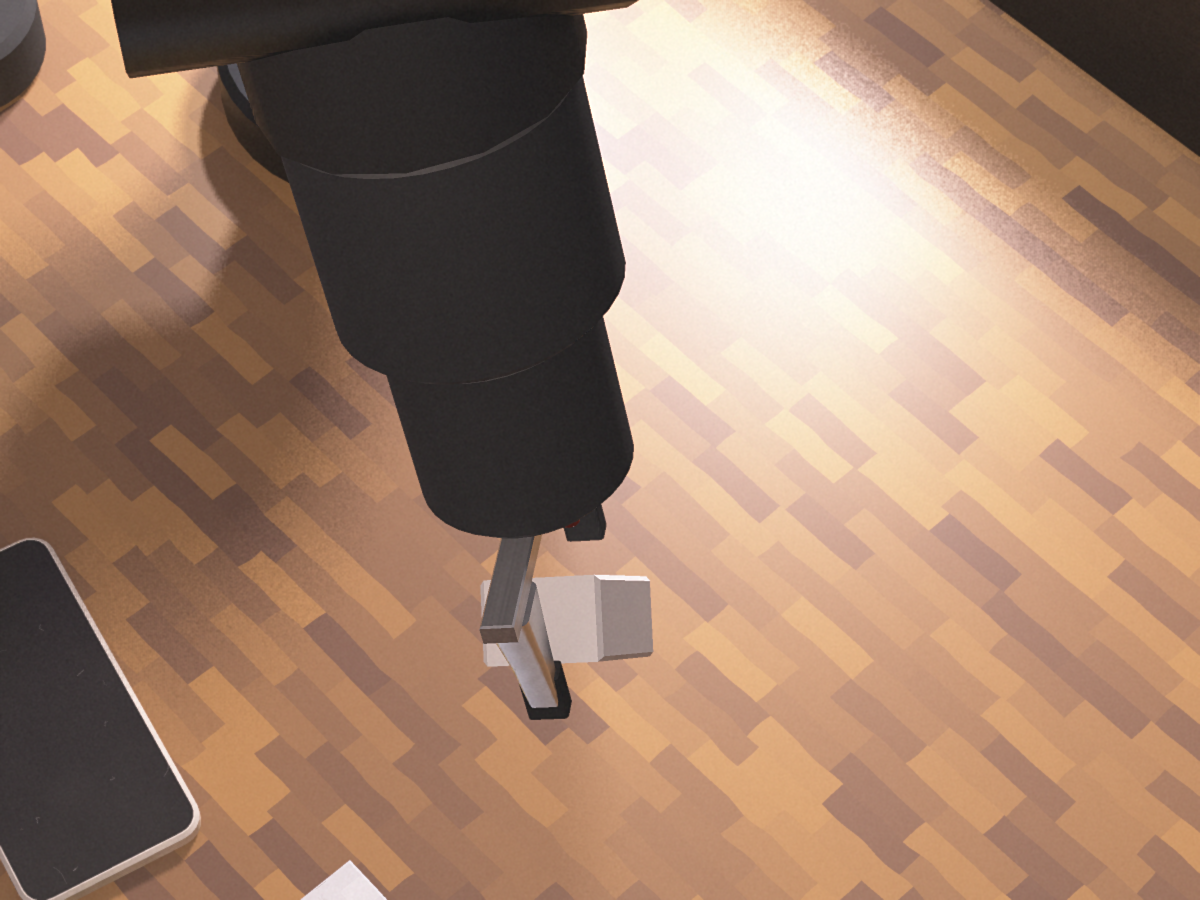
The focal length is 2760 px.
Straight-line distance, point <513, 535> to the block seen at <590, 618>: 37 mm.
The distance from the camera to point <113, 702> exceeds that to point <513, 535> by 340 mm.
Looking through the camera, the block seen at <590, 618> is about 718 mm away.
The picture puts point <5, 27> at a depth of 1184 mm.
Of point <1148, 90> and point <0, 721>, the more distant from the viewpoint is point <1148, 90>.
A string stretched from point <1148, 90> to point <749, 456> would measure 254 mm.
The camera sees point <749, 456> at a depth of 1110 mm.
